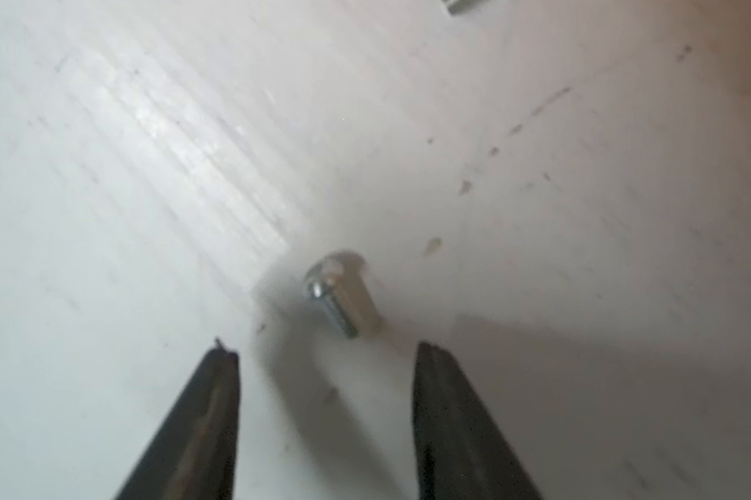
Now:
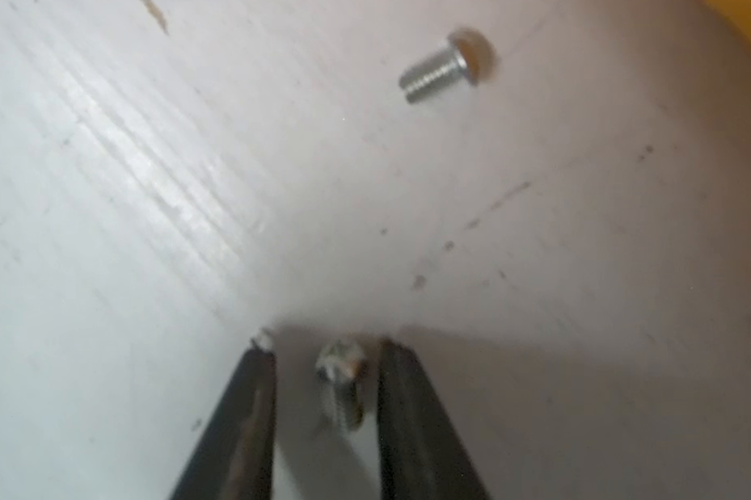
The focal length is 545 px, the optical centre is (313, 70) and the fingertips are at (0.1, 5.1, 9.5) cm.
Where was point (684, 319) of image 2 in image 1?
[730, 214]
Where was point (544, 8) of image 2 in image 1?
out of view
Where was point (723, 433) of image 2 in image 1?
out of view
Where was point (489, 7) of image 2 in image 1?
out of view
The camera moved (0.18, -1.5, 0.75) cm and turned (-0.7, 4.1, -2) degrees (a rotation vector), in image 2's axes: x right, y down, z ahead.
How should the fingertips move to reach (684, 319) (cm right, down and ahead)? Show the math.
Match in image 1: (730, 214)
Lens distortion: small
Without the rotation = (730, 214) rotated by (0.7, -4.1, 2) degrees = (665, 213)
Parallax in y = 213 - 319 = -106 px
Pixels from centre = 213 - 70 = 143 px
Depth = (focal length * move down - pixels from centre * move ahead) / parallax = (545 * (-1.5) - 143 * 0.75) / (-106) = (-817.5 - 107.25) / (-106) = -924.75 / (-106) = 8.7 cm
Right of the camera ≈ 6.0 cm
Down from the camera ≈ 3.7 cm
Offset = (right, down, depth) - fingertips = (6.0, 3.7, 8.7) - (0.1, 5.1, 9.5) = (5.9, -1.4, -0.8) cm
Between the fingers? no
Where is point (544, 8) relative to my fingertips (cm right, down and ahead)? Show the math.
Match in image 1: out of view, so can't triangulate
Estimated depth ≈ 9.3 cm
Right of the camera = (x - centre x) * depth / focal length = (544 - 313) * 9.3 / 545 = 3.9 cm
Down from the camera = (y - centre y) * depth / focal length = (8 - 70) * 9.3 / 545 = -1.1 cm
Offset = (right, down, depth) - fingertips = (3.9, -1.1, 9.3) - (0.1, 5.1, 9.5) = (3.8, -6.2, -0.2) cm
Between the fingers? no
